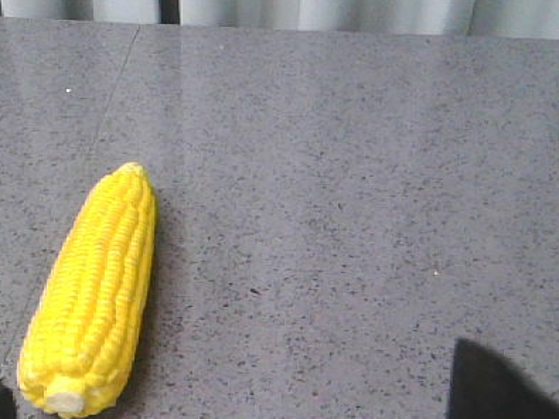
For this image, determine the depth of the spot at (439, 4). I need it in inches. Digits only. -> 26.5
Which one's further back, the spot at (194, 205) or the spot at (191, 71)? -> spot at (191, 71)
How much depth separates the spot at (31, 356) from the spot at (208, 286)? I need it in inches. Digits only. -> 3.9
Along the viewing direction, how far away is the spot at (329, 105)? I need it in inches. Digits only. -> 22.1
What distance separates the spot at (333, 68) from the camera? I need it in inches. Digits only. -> 24.1
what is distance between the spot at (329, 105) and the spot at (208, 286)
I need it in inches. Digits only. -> 9.0
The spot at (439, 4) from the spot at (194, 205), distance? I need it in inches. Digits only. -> 14.0
